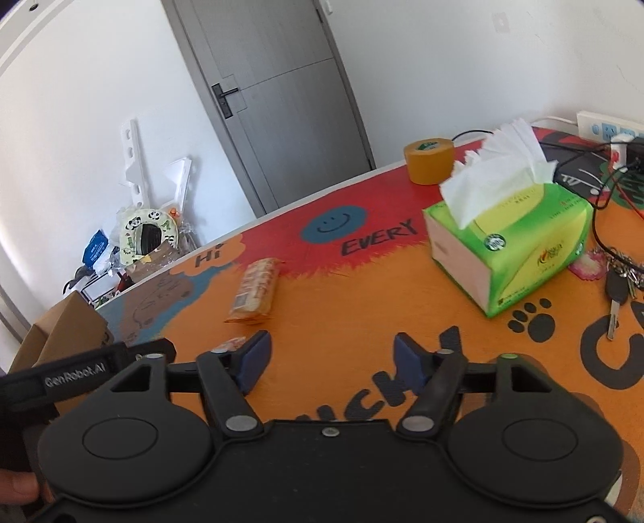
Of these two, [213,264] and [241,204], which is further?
[241,204]

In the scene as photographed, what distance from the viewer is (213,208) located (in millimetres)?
1794

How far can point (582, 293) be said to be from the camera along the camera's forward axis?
184 millimetres

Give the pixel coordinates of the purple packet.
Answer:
(232,345)

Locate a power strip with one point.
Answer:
[608, 129]

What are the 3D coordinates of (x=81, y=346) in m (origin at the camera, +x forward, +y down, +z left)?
(0.274, 0.103, 0.315)

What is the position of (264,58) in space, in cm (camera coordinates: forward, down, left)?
(141.1, -119.9, 38.1)

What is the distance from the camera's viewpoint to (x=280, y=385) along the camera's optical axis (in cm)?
22.7

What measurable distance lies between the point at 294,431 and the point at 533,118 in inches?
30.74

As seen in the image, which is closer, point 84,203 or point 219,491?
point 219,491

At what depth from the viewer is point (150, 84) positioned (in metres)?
1.291

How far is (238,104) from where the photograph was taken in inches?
59.66

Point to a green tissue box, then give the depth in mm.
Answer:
[507,250], 176 mm

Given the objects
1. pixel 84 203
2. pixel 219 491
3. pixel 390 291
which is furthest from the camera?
pixel 84 203

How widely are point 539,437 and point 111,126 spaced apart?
6.841ft

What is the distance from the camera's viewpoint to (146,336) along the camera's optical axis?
13.56 inches

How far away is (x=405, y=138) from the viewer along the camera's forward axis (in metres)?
1.281

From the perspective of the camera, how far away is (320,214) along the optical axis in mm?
442

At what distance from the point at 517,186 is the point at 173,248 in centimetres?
168.7

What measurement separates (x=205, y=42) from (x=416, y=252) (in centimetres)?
178.2
